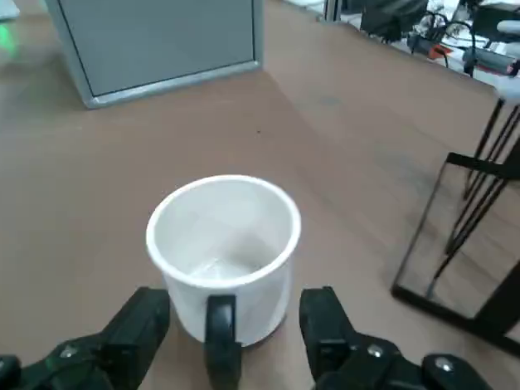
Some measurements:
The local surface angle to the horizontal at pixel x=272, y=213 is 82°.
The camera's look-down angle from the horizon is 40°.
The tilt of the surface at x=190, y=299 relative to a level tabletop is 88°.
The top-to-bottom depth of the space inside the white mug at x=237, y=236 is 8 cm.
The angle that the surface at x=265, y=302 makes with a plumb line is 2°.
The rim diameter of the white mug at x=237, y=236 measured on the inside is 9 cm.
